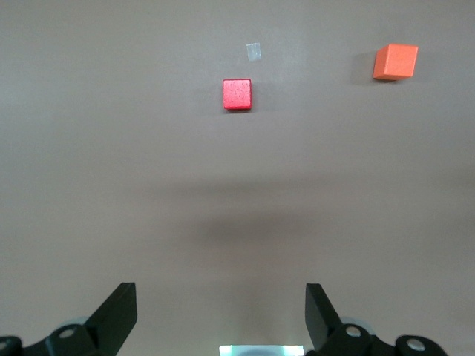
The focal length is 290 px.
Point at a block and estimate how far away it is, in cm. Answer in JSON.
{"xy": [395, 64], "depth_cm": 47.4}
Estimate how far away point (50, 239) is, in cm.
61.8
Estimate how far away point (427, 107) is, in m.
0.54
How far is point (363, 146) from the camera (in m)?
0.56
